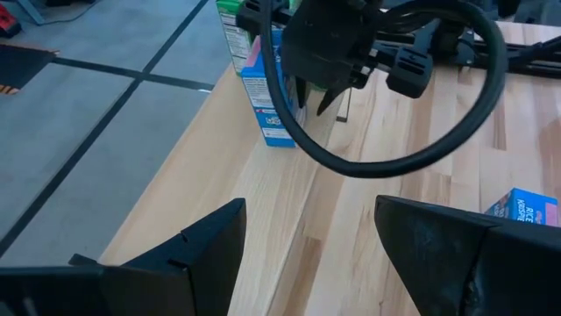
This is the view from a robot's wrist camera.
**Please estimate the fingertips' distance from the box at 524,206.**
Distance is 34.8 centimeters.

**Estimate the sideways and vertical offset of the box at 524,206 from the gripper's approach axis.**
Shift 27.0 centimeters right and 10.6 centimeters down.

